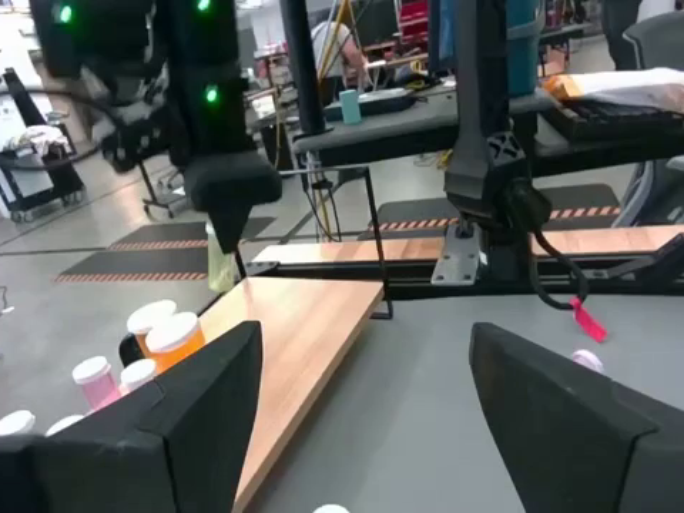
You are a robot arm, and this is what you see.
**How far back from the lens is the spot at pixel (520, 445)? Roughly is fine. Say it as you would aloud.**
eight centimetres

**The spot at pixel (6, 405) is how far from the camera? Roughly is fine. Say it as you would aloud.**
one hundred ninety-nine centimetres

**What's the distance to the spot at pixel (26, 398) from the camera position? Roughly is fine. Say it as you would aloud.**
two hundred centimetres

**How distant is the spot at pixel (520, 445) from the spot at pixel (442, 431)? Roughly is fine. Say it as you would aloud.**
thirty-one centimetres

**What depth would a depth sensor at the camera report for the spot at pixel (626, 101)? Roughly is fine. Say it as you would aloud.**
eighty centimetres

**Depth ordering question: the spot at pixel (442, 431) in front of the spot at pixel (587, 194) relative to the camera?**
yes

